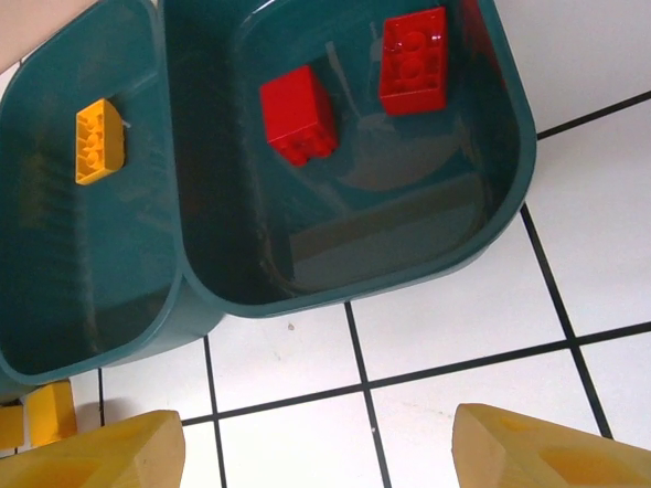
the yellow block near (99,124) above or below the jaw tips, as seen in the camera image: above
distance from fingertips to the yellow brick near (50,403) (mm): 300
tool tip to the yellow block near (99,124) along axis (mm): 288
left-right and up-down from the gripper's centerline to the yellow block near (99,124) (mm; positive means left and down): (166, -23)
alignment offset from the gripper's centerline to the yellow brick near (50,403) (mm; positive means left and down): (190, 156)
